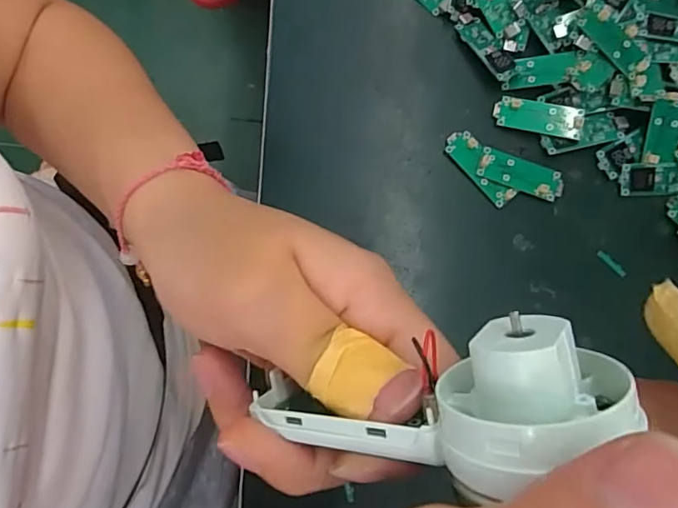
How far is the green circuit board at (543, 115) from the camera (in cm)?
31.9
